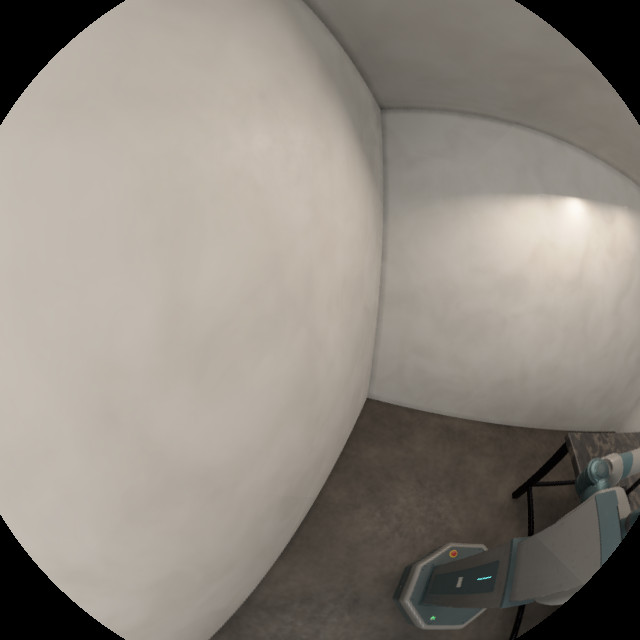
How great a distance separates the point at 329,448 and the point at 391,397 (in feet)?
3.320

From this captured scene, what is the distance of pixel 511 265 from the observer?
1.121 metres

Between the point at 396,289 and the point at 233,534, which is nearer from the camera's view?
the point at 233,534

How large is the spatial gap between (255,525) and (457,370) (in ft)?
5.764

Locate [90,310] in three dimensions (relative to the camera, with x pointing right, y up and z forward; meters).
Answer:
(-0.258, 0.011, 0.160)

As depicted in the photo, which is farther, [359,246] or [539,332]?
[539,332]

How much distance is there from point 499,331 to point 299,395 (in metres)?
1.556

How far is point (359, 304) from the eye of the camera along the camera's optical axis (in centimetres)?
117.9

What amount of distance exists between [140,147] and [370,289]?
1.324 metres

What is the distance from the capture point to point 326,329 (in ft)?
2.666

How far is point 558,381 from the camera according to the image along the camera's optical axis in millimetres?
1136

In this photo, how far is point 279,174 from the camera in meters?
0.412

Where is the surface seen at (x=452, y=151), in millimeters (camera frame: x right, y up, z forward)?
(868, 1103, 1004)

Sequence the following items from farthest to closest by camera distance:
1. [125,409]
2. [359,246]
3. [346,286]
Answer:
[359,246]
[346,286]
[125,409]

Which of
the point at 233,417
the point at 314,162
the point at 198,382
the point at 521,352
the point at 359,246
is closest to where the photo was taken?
the point at 198,382

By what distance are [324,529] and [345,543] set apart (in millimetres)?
168

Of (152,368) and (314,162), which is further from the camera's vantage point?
(314,162)

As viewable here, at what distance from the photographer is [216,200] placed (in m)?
0.296

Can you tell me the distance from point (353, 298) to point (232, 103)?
0.916 metres

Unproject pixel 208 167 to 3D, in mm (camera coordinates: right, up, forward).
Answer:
(-171, 233, 261)

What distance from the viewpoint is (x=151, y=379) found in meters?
0.248

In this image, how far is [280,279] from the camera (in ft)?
1.651

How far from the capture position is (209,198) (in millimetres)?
283
